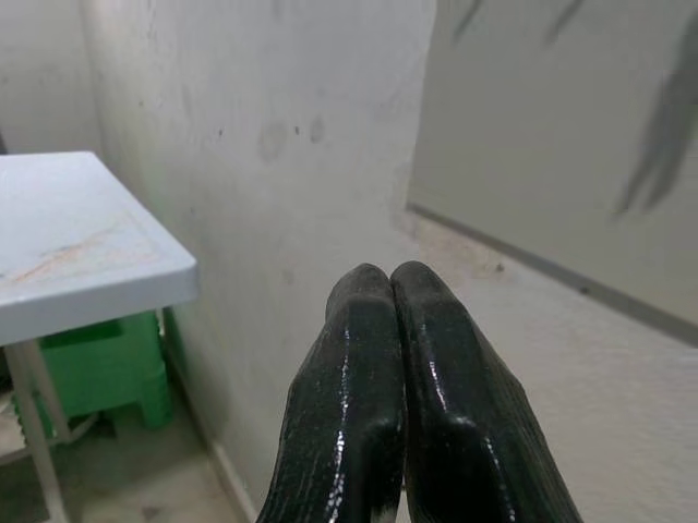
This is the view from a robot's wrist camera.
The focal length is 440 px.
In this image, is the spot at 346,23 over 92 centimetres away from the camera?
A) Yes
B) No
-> B) No
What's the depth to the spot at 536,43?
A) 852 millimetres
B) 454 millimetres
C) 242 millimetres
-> C) 242 millimetres
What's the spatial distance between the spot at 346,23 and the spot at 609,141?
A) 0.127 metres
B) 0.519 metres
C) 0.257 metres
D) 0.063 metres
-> C) 0.257 metres
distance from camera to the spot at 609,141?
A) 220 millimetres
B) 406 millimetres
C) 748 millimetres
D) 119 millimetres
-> A) 220 millimetres
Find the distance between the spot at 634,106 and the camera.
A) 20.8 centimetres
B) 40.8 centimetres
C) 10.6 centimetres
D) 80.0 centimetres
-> A) 20.8 centimetres
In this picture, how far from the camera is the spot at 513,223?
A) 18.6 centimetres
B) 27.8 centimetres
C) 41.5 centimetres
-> B) 27.8 centimetres
